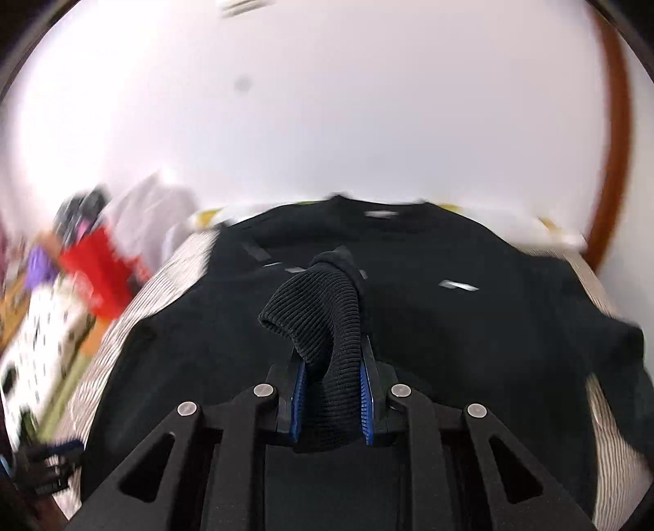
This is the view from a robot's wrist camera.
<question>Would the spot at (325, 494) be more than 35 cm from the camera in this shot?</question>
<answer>no</answer>
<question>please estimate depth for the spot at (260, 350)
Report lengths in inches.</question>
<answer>10.6</answer>
